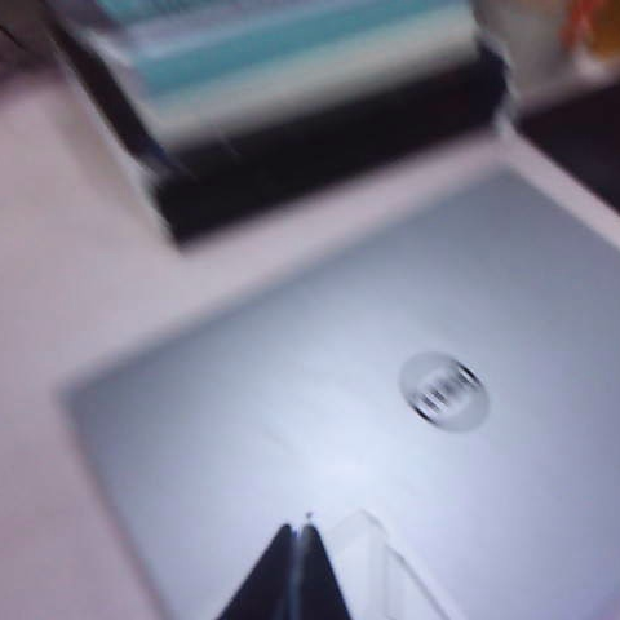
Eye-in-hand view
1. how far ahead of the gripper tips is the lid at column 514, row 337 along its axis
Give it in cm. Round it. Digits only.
21
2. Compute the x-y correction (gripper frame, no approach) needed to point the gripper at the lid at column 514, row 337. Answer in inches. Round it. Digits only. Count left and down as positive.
(-4, 3)
